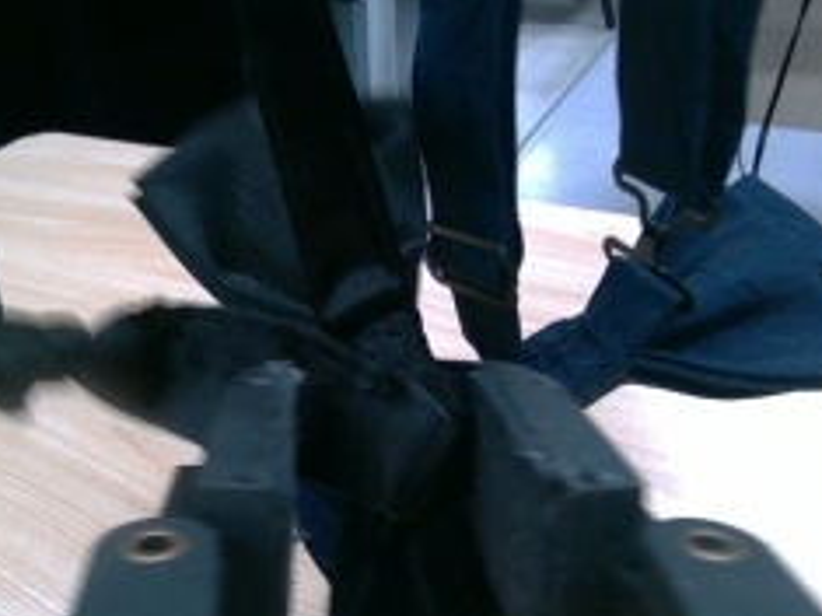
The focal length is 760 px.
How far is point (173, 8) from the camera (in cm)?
123.1
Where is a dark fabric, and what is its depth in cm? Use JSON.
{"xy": [690, 8], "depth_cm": 10.3}
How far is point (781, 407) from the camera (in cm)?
28.2
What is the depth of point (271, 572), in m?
0.07
